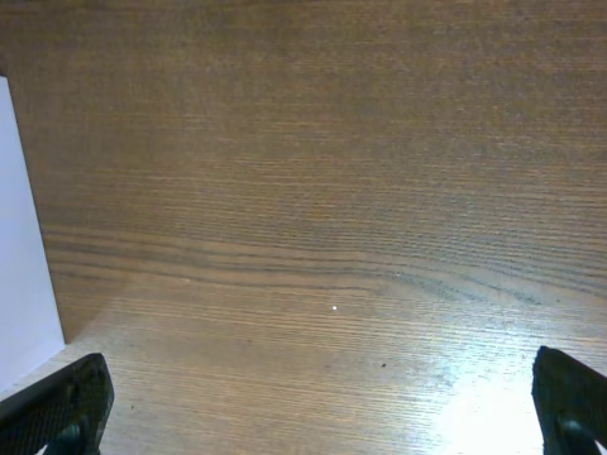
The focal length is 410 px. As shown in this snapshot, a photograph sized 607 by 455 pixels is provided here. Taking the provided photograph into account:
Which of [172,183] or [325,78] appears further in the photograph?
[172,183]

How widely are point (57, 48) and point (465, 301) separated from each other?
0.299 m

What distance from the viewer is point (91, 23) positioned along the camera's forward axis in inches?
9.83

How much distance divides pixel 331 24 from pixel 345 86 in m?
0.035

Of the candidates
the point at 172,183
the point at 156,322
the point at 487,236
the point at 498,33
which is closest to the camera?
the point at 498,33

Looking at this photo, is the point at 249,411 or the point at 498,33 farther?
the point at 249,411

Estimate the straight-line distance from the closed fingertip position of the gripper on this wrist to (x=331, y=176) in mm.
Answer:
167

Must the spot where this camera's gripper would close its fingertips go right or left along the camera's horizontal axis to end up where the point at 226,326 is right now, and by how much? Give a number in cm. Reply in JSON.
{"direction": "left", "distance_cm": 5.2}

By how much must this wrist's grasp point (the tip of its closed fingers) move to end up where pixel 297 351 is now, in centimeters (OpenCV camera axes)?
(-0.4, 4.9, 18.0)

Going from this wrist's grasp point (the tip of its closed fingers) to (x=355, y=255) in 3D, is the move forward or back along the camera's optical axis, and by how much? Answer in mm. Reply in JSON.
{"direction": "forward", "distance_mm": 161}

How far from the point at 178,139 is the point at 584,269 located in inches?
10.09

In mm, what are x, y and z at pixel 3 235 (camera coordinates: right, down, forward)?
(-185, 5, 252)

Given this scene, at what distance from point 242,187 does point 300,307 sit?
0.086 meters

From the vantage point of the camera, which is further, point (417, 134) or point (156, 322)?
point (156, 322)

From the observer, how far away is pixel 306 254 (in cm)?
26.0

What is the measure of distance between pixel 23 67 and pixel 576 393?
12.79 inches

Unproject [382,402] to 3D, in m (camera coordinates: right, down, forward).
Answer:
(0.053, 0.117, 0.273)

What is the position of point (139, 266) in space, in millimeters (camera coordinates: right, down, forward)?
(-111, 26, 279)

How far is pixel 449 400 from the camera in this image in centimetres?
26.6

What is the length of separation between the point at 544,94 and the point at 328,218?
0.138m

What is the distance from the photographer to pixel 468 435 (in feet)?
0.883

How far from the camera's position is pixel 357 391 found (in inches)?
10.80

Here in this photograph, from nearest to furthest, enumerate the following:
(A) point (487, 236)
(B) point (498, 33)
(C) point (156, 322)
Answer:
1. (B) point (498, 33)
2. (A) point (487, 236)
3. (C) point (156, 322)

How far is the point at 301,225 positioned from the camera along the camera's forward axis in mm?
256

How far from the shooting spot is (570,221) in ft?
0.765

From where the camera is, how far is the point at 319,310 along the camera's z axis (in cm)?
26.6

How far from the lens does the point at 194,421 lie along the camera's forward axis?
298mm
